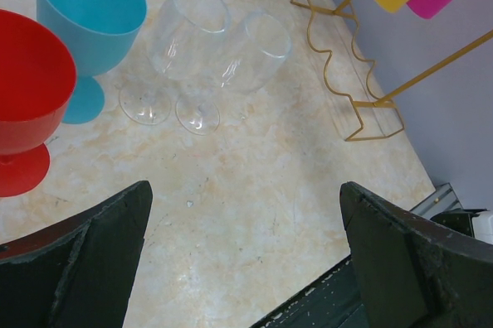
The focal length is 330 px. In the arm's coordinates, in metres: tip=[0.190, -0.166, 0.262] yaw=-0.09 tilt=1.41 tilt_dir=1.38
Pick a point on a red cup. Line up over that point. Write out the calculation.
Red cup: at (25, 69)
Spot straight below the gripper: (126, 266)
Offset right in the picture ≈ -0.124 m
Offset up in the picture ≈ 0.112 m
Picture right, in the arm's axes = (cos(yaw), sin(yaw)) = (cos(-0.09), sin(-0.09)) = (0.996, -0.090)
Picture up, in the arm's axes = (-sin(yaw), cos(yaw)) = (0.090, 0.996)
Move = offset right · picture right + offset up · picture up = -0.124 · (0.996, -0.090) + 0.112 · (0.090, 0.996) = (-0.113, 0.123) m
Goal = tip + move = (0.190, -0.166) + (-0.113, 0.123) = (0.077, -0.043) m
Distance to move = √((-0.113)² + 0.123²) = 0.167 m
Already lined up (within 0.02 m)? 0.167 ≥ 0.02, so no
